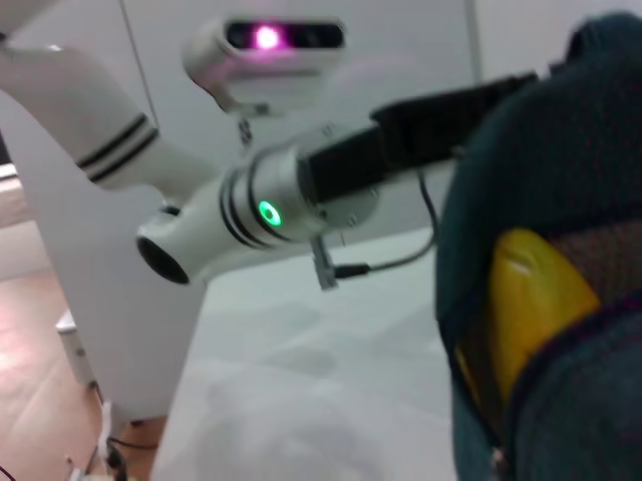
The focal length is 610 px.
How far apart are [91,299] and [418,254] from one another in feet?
3.607

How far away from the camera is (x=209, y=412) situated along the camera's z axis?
42.7cm

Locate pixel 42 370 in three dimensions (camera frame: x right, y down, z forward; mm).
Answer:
(-986, 444, 2124)

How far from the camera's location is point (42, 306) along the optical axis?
2713 millimetres

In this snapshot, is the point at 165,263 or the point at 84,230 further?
the point at 84,230

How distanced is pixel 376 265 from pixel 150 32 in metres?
0.846

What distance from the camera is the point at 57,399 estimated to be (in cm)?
191.3

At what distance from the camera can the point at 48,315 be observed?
2594 millimetres

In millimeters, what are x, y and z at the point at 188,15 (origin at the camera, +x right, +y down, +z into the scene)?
(-275, -449, 1208)

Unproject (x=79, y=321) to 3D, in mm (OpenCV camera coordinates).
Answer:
(-609, 194, 1504)

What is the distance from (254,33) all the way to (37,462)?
64.25 inches

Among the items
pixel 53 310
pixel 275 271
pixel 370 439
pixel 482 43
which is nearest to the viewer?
pixel 370 439

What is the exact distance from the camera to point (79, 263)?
1.441m

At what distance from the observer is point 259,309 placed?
0.577m

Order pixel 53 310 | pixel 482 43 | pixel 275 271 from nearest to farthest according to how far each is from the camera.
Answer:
pixel 275 271 < pixel 482 43 < pixel 53 310

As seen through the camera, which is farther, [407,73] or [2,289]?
[2,289]

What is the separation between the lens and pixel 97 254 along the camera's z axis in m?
1.430

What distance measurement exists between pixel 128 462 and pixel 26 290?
1.779 meters

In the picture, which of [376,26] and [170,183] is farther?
[376,26]

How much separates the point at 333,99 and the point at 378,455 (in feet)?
3.291

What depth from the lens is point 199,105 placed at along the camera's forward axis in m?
1.288

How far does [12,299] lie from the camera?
2.888 m
